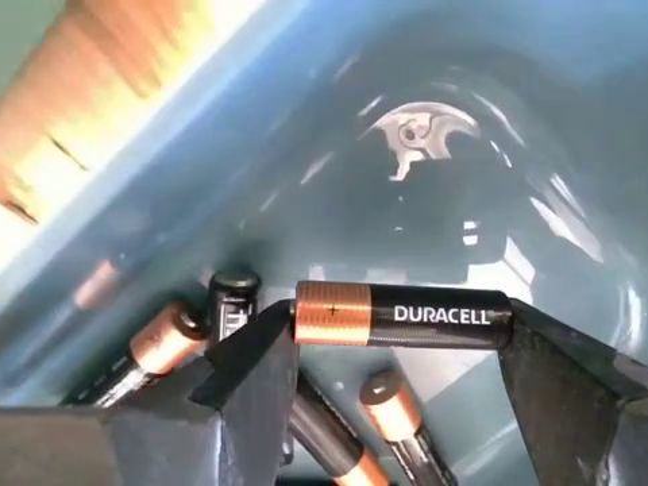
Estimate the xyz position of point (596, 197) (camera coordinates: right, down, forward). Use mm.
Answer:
(74, -12, 115)

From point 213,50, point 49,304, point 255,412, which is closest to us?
point 255,412

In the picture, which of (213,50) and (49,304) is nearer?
(213,50)

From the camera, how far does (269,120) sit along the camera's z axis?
0.110 meters

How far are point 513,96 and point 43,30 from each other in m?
0.112

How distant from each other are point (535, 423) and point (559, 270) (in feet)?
0.181

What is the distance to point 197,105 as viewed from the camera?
109 millimetres

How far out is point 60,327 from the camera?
0.128 meters

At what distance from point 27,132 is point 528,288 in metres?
0.138

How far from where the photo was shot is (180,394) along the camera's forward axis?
0.207 ft

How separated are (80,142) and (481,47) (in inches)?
4.00

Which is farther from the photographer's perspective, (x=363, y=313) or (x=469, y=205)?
(x=469, y=205)

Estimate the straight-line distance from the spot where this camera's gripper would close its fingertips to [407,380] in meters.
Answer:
0.034

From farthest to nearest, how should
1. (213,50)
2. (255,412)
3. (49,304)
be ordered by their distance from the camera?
(49,304) > (213,50) > (255,412)

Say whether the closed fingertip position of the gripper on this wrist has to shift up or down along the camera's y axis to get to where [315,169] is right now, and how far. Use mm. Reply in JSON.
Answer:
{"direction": "up", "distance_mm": 39}

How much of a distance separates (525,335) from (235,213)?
0.249 ft

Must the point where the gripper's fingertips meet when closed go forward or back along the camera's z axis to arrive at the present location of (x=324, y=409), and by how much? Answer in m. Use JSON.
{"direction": "forward", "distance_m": 0.021}

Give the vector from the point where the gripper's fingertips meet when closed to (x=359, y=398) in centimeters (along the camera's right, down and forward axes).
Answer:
(-0.7, 2.7, 2.1)

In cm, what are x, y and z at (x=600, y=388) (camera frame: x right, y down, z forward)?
(4.1, 2.2, 6.2)

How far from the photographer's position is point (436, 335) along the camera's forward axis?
0.303ft

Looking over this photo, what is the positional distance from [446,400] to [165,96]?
0.385 feet

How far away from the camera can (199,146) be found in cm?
11.2

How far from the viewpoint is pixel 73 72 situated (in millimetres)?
107

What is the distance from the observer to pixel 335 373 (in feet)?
0.432

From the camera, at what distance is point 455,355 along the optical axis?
0.130 meters

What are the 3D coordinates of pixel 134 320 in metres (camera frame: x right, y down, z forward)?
(-0.053, 0.022, 0.126)
